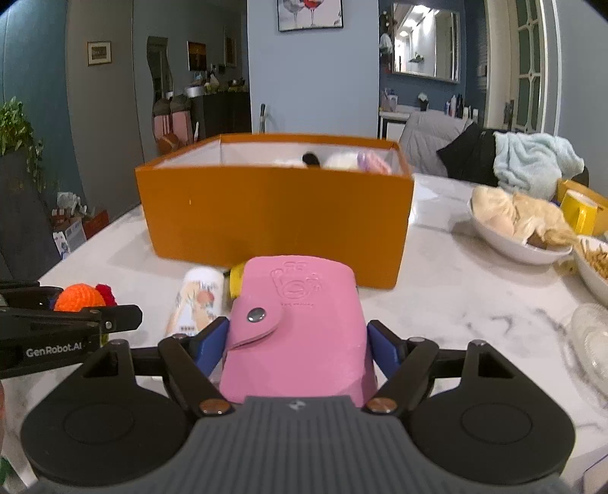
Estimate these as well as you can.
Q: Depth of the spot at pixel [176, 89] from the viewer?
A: Approximately 8.2 feet.
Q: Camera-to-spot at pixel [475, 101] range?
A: Approximately 5.4 feet.
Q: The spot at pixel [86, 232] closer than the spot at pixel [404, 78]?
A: Yes.
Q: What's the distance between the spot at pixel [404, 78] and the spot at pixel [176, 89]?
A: Approximately 7.6 feet.
